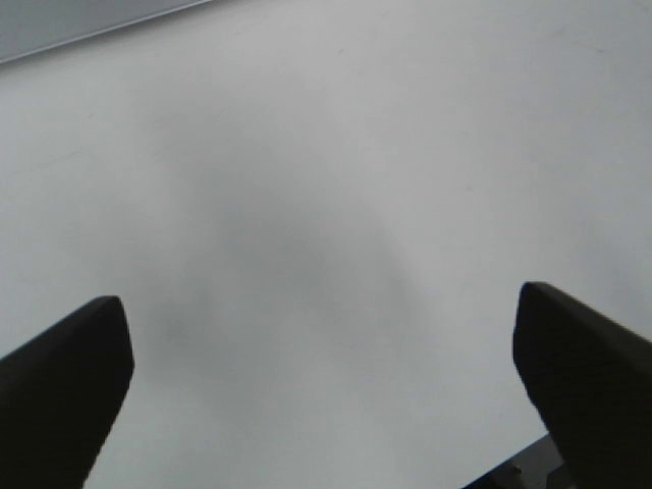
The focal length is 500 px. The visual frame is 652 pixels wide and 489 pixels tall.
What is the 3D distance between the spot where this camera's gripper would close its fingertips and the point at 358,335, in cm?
15.6

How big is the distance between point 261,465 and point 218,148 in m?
0.167

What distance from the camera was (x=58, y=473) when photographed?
0.297 ft

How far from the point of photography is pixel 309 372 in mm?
264

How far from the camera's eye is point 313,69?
0.304 m

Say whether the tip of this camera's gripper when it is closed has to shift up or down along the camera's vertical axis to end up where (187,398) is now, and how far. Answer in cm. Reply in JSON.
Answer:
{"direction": "down", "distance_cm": 5.6}

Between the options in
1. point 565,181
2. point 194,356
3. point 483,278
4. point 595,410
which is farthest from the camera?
point 565,181

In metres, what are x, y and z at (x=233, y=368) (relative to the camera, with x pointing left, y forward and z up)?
(0.046, 0.258, -0.075)

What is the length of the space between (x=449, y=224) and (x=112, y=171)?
0.627 ft

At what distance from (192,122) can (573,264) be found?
0.790 ft

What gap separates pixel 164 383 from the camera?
25.0cm

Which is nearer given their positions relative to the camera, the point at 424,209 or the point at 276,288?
the point at 276,288

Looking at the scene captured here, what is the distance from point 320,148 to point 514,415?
0.185 m

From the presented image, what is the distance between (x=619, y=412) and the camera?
0.281 feet

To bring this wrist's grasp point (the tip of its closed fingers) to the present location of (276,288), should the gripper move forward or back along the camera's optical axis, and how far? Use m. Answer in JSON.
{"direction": "forward", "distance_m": 0.150}

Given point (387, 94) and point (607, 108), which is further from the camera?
point (607, 108)

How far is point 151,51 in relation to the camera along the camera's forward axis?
0.288 metres

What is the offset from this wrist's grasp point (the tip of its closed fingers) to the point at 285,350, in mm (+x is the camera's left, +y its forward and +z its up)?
(20, 143, -36)

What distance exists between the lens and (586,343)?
0.095m

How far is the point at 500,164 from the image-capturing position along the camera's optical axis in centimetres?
31.4

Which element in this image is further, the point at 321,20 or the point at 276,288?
the point at 321,20

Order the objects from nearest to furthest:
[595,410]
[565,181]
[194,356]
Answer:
[595,410] < [194,356] < [565,181]

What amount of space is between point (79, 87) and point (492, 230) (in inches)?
9.77

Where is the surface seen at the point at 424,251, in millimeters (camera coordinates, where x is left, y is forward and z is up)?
(-58, 291, -17)

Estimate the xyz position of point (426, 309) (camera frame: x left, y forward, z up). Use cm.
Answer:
(-5.8, 28.3, -4.9)

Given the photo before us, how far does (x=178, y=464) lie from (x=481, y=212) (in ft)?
0.700

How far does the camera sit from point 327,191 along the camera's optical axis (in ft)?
0.946
